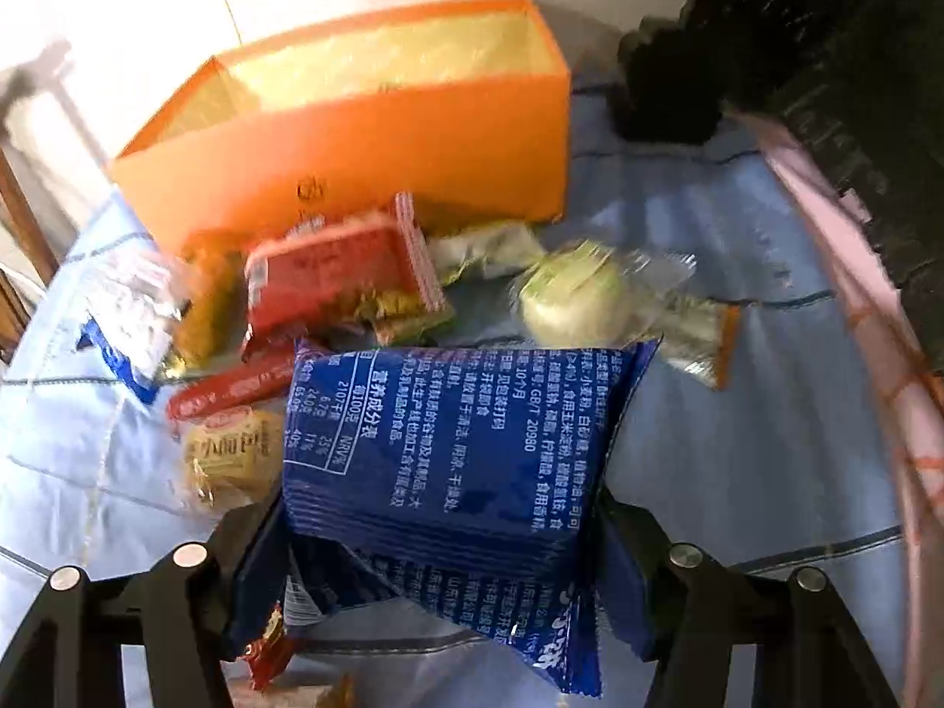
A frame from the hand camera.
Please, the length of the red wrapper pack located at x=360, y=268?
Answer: 0.11 m
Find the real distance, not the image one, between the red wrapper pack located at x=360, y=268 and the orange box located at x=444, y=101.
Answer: 0.11 m
